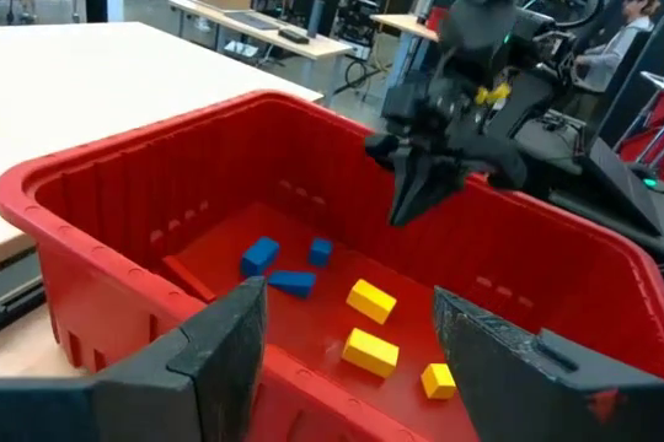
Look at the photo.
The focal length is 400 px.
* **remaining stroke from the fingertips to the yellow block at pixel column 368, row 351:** 29.8 centimeters.
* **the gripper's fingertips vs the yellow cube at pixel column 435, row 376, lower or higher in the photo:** Higher.
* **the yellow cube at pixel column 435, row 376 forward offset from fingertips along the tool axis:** 28.3 centimeters.
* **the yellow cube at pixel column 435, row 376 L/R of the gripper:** Right.
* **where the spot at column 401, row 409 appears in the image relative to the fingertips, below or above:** Below.
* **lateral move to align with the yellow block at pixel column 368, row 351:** Right 5.8 centimeters.
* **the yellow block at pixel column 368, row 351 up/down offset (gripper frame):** Down 24.9 centimeters.
